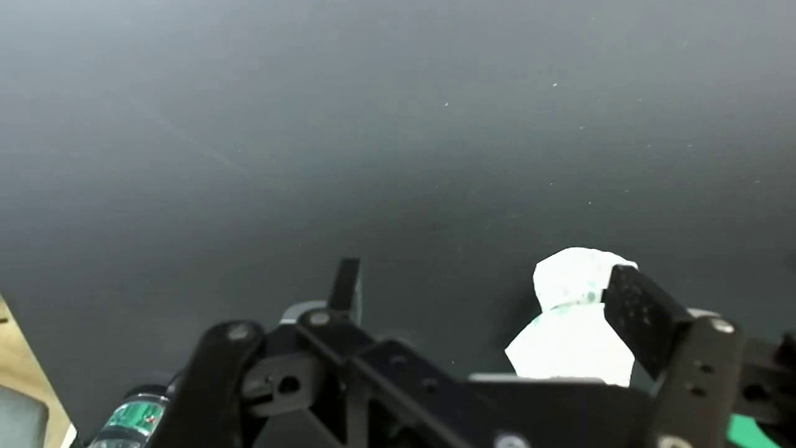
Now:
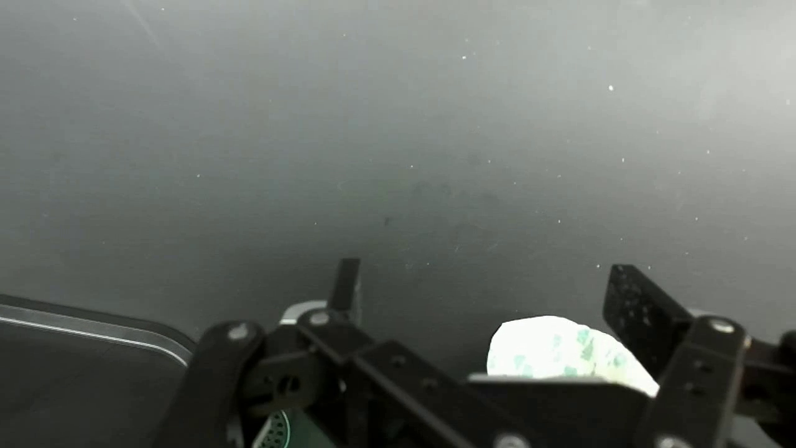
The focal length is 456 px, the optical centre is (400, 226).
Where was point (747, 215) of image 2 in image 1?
[686, 125]
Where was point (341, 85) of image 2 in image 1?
[371, 152]
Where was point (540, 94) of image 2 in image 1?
[508, 104]
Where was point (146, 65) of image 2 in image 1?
[242, 189]
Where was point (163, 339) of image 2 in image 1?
hidden
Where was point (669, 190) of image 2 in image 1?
[623, 131]
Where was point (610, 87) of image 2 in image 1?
[555, 80]
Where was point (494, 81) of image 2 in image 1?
[472, 108]
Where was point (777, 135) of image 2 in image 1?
[687, 63]
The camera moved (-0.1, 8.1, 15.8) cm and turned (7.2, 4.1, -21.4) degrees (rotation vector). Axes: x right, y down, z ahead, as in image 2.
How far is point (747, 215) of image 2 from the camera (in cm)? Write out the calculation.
In image 1: (686, 125)
Lens distortion: small
With the camera's turn undone = (686, 125) rotated by (-7.2, -4.1, 21.4) degrees = (647, 285)
Parallax in x = 647 - 747 = -100 px
Pixels from centre = 647 - 400 = 247 px
Depth = (focal length * move right - pixels from centre * move ahead) / parallax = (456 * (-0.1) - 247 * 15.8) / (-100) = (-45.6 - 3902.6) / (-100) = -3948.2 / (-100) = 39.5 cm
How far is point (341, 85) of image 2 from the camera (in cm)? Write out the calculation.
In image 1: (371, 152)
Lens distortion: small
With the camera's turn undone = (371, 152) rotated by (-7.2, -4.1, 21.4) degrees = (358, 197)
Parallax in y = 197 - 85 = 112 px
Pixels from centre = 197 - 226 = -29 px
Depth = (focal length * move down - pixels from centre * move ahead) / parallax = (456 * 8.1 - (-29) * 15.8) / 112 = (3693.6 - (-458.2)) / 112 = 4151.8 / 112 = 37.1 cm
